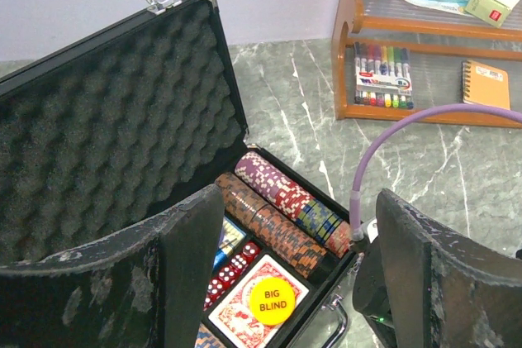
the card deck depth estimate - 37.6 centimeters
sideways offset of the yellow disc from fingertips - 3.8 centimeters left
fingertip plane to the foam lid - 12.7 centimeters
the foam lid L-R distance from jaws - 19.9 centimeters left
the chip rows left/right from fingers - 3.2 centimeters left
